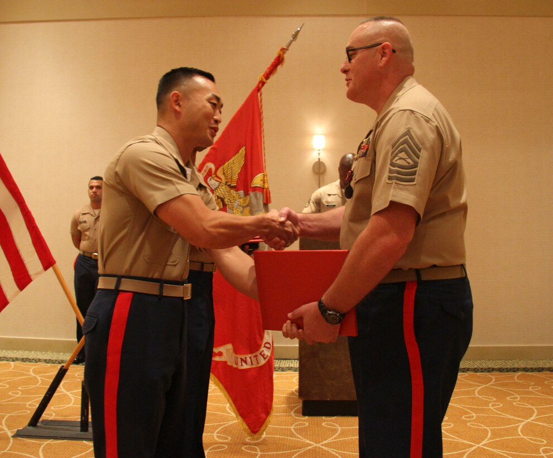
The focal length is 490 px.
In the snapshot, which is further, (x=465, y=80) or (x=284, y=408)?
(x=465, y=80)

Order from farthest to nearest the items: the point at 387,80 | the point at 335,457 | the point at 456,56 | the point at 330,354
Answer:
the point at 456,56 > the point at 330,354 > the point at 335,457 > the point at 387,80

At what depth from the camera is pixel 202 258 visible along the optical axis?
2.04 metres

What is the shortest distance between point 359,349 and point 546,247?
4.42m

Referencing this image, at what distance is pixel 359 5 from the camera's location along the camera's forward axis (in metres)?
5.07

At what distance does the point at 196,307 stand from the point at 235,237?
1.59 feet

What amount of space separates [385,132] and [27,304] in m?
5.02

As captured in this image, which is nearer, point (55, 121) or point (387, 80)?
point (387, 80)

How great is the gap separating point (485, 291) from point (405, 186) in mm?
4272

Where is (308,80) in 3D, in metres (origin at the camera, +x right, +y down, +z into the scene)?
(0.33, -1.52, 5.08)

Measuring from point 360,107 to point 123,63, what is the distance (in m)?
2.52

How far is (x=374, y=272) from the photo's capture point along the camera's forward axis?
1.22m

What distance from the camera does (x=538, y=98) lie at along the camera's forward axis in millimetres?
5043

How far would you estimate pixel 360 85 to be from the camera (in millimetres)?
1506

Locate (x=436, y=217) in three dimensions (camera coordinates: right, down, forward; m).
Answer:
(0.42, -0.03, 1.30)

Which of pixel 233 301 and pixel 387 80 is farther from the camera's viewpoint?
pixel 233 301

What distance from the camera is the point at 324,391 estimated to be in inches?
127

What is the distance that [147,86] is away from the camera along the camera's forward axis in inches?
204

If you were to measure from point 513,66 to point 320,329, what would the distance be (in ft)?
15.7

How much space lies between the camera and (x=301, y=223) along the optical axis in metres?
1.91

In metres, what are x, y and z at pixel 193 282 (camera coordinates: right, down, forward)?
(-0.33, 0.21, 1.96)

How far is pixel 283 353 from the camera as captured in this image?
4945mm

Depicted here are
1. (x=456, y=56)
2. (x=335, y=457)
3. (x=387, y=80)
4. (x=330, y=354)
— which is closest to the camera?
(x=387, y=80)
